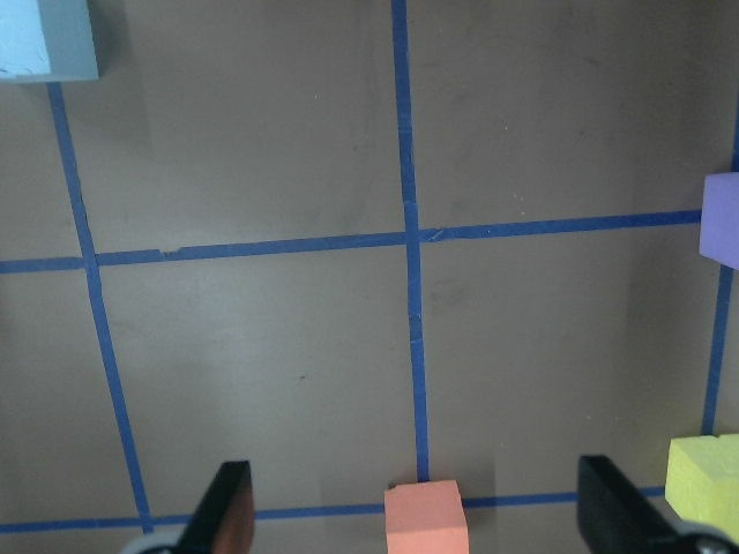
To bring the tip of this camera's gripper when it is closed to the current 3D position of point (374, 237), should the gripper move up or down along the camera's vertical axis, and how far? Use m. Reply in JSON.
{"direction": "up", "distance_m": 0.087}

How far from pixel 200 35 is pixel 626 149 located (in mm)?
304

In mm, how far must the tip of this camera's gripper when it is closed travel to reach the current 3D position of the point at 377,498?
326

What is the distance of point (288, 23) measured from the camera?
35.7 centimetres

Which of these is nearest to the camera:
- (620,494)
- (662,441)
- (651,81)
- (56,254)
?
(620,494)

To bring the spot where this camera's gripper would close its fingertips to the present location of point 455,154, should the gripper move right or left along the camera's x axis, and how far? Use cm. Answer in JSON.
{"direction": "right", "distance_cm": 4.7}

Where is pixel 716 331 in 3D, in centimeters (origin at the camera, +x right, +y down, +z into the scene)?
(26.7, 4.3, 41.6)

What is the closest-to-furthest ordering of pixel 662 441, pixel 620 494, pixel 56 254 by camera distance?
pixel 620 494 < pixel 56 254 < pixel 662 441

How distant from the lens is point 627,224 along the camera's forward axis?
393mm

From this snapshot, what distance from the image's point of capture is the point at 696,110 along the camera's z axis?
37.0 cm

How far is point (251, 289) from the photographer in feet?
1.341

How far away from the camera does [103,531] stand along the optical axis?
47.1 centimetres

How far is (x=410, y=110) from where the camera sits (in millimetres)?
372

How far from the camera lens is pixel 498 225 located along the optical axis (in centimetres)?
39.4

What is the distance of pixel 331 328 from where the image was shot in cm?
41.7

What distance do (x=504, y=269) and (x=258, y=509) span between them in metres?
0.292

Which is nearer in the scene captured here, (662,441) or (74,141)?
(74,141)

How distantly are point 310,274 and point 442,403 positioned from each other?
5.91 inches

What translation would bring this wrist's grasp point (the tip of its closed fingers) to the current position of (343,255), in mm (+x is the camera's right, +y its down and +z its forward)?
(-33, -74, 240)

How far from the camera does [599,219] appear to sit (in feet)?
1.287

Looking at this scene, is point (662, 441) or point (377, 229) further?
point (662, 441)

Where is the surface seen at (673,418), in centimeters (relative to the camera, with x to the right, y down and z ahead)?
(24.6, 11.5, 43.7)

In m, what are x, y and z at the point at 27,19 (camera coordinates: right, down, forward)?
(-0.198, -0.149, 0.306)

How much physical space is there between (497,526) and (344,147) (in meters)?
0.346

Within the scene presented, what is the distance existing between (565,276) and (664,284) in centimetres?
7.6

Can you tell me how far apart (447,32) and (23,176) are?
0.316 meters
